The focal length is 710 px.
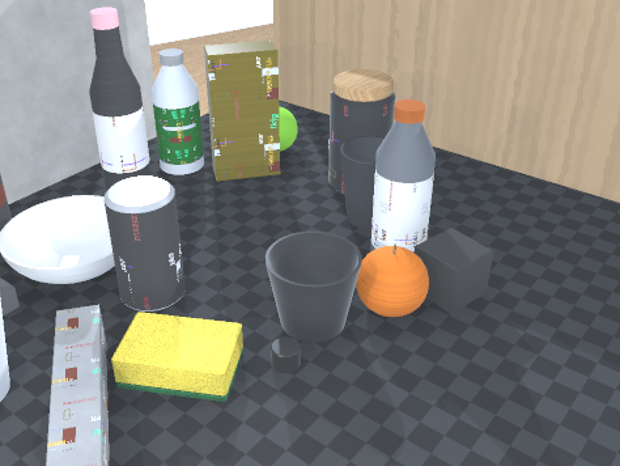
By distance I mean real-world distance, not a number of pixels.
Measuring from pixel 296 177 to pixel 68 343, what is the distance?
423 millimetres

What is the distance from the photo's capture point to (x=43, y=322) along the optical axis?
0.685 metres

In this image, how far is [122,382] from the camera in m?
0.611

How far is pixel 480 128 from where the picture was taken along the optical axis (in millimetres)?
1034

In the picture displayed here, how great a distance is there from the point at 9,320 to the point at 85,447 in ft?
0.783

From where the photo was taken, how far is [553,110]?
37.60 inches

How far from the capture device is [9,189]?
3.860 ft

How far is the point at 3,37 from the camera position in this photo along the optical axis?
3.519 feet

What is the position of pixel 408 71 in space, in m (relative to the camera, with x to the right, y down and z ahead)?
(0.149, -0.244, 1.064)

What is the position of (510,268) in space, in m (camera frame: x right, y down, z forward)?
(0.214, 0.038, 0.766)

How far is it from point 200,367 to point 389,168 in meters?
0.271

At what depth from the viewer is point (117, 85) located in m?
0.803

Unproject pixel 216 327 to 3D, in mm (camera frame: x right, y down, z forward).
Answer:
(-83, 84, 629)

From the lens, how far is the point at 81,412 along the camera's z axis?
1.737ft

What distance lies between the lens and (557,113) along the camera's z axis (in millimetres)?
953
